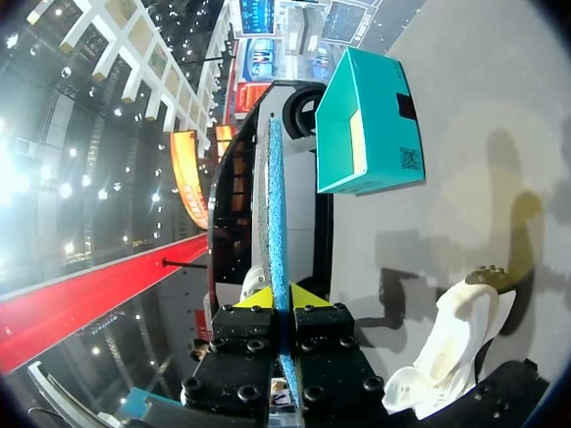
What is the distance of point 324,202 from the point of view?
272.3 cm

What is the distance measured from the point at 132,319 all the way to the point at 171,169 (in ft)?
17.230

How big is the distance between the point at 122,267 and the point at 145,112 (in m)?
4.778

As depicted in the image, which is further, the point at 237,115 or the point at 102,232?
the point at 237,115

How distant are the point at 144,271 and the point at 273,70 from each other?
8.052 m

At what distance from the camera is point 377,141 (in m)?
0.330

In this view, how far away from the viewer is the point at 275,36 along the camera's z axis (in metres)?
5.412

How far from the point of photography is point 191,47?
5.779m

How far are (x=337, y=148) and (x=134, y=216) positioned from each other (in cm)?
643.7

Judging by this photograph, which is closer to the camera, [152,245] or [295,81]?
[295,81]

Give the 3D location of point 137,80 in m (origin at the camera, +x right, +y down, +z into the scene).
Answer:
(-4.408, -4.012, 4.073)

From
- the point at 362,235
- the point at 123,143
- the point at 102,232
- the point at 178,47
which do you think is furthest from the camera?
the point at 178,47

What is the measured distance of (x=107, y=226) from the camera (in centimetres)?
409.0

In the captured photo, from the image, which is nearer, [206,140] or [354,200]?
[354,200]

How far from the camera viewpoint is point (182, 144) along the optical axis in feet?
20.697

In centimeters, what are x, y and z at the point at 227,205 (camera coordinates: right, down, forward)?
(-76.6, -10.9, 265.9)

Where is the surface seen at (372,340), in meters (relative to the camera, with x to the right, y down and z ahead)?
(0.264, 0.380, 0.505)

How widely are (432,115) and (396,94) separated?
9.0 cm

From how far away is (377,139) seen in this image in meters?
0.331

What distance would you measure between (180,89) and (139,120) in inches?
92.37

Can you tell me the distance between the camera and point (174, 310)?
598.2cm

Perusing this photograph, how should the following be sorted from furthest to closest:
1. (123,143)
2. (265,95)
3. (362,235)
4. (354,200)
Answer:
1. (123,143)
2. (265,95)
3. (354,200)
4. (362,235)

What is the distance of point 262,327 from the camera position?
0.279ft
